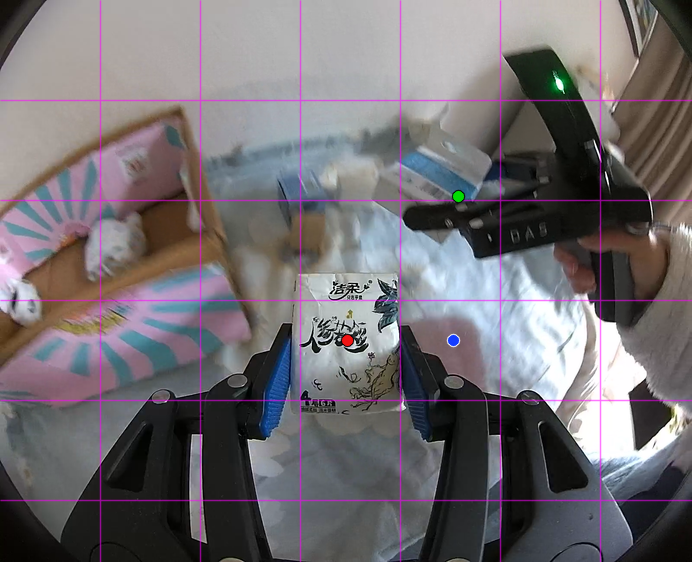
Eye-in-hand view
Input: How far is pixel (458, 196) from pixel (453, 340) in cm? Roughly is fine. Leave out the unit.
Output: 12
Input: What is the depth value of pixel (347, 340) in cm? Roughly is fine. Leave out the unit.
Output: 11
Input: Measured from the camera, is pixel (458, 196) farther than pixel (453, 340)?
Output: no
